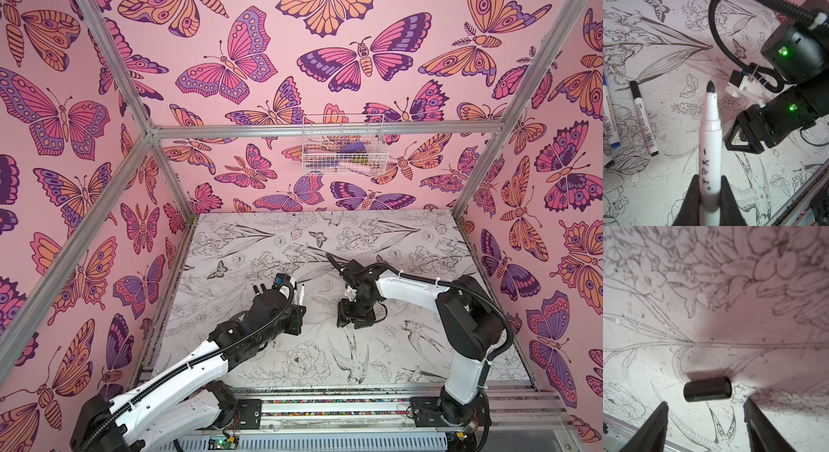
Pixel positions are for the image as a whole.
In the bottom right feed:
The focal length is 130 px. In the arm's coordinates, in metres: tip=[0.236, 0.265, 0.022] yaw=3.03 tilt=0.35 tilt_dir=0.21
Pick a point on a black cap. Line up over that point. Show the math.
Black cap: pixel (707, 389)
Where the gripper would land: (709, 392)
Error right in the picture ≈ 0.001 m
Error up in the picture ≈ 0.016 m
Picture right, in the arm's axes = (cos(yaw), sin(yaw)) = (cos(3.03), sin(3.03)) = (-0.994, 0.111)
Picture up, in the arm's axes = (-sin(yaw), cos(yaw)) = (-0.111, -0.994)
Move = error right × picture right + error up × picture up = 0.001 × (-0.994, 0.111) + 0.016 × (-0.111, -0.994) = (-0.003, -0.016) m
New position = tip + move = (0.236, 0.265) + (-0.003, -0.016) = (0.233, 0.249) m
Distance to move = √((-0.003)² + (-0.016)²) = 0.016 m
Lined up before the move (within 0.02 m)? 0.016 < 0.02, so yes
